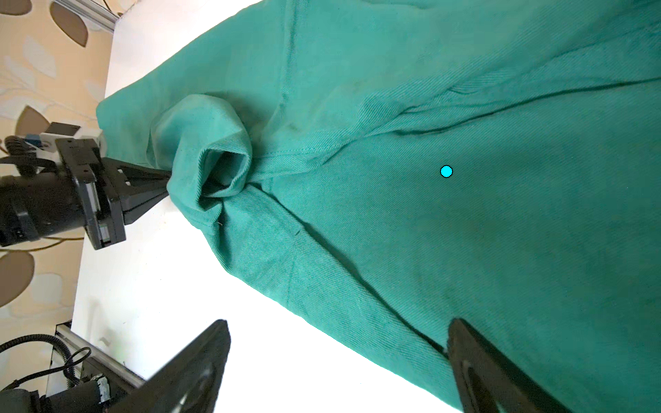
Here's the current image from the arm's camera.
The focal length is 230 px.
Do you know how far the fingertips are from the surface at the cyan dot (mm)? 130 millimetres
